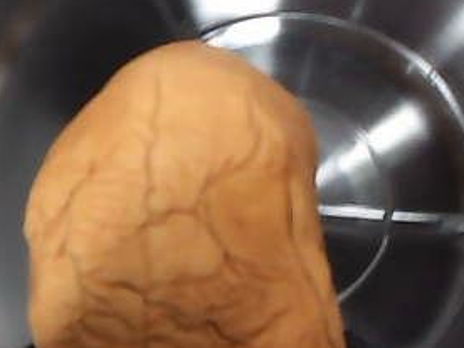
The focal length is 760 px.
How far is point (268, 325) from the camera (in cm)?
10.8
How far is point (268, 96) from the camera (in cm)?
12.2
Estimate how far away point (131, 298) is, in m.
0.108
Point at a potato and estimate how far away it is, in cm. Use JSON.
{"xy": [185, 316], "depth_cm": 10.7}
